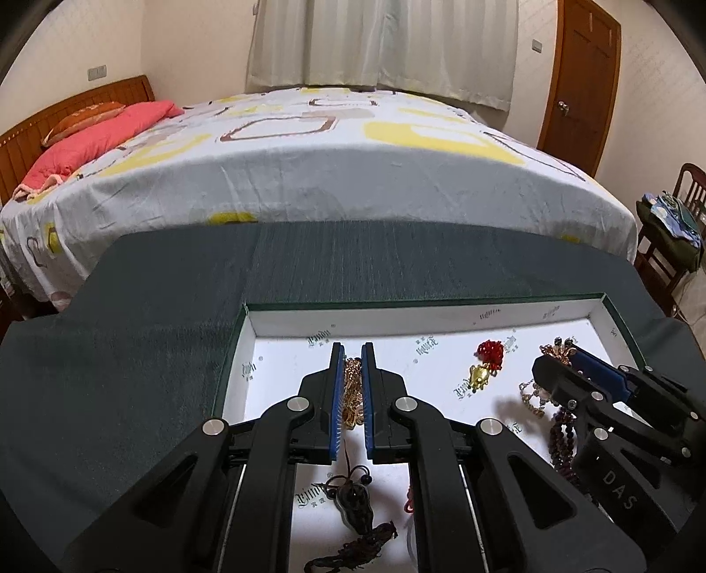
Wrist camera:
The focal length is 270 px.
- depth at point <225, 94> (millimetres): 1295
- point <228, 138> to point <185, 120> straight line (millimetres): 686
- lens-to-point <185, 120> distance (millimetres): 768
